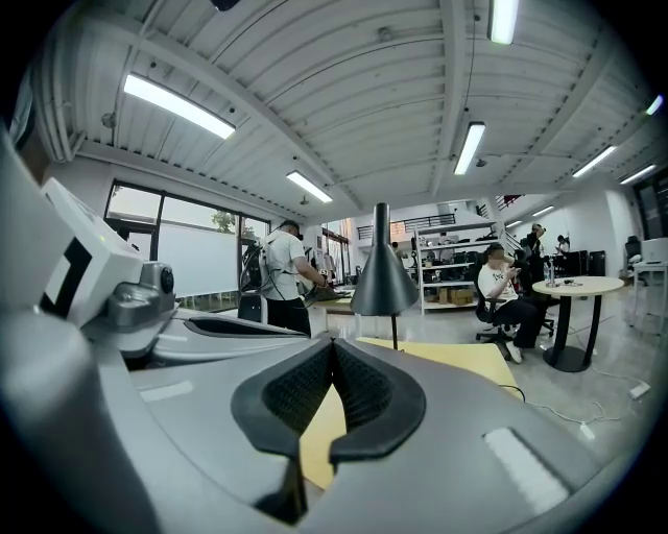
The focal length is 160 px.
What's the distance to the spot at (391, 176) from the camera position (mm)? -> That's 5246 mm.
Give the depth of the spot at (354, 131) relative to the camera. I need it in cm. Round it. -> About 329 cm from the camera.
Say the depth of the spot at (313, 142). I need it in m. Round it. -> Depth: 3.57 m.
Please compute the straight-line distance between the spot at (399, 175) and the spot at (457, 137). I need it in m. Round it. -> ~2.42 m
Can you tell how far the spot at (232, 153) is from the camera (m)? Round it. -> Estimated at 3.41 m.
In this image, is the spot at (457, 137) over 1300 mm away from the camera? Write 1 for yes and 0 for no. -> 1
